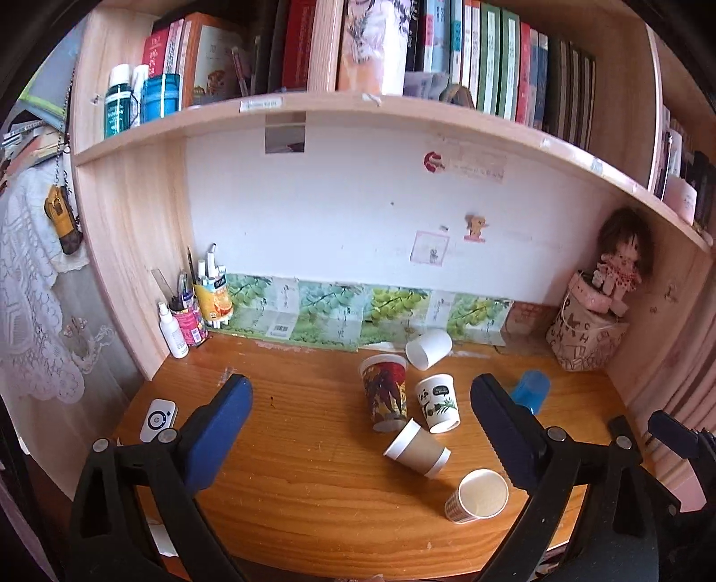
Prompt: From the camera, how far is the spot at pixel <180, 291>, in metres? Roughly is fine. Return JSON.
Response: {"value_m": 0.51}

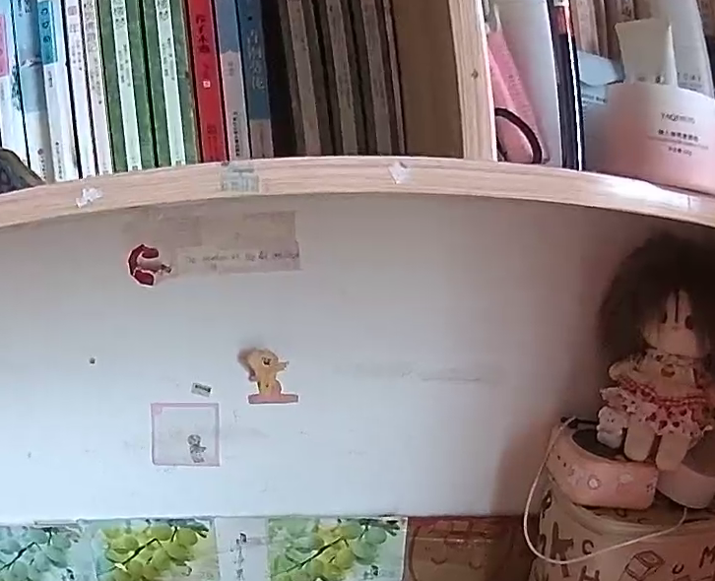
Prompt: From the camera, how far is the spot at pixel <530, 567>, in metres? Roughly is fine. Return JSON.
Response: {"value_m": 0.66}

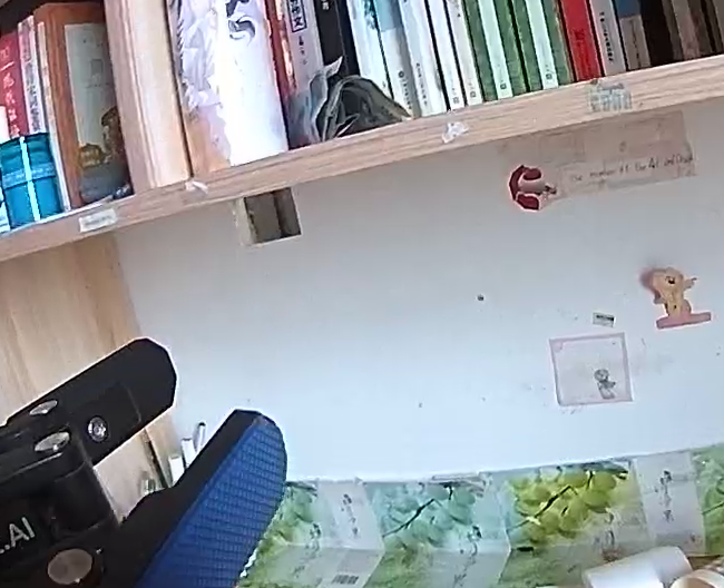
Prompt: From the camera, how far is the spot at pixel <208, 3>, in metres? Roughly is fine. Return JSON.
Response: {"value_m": 0.38}

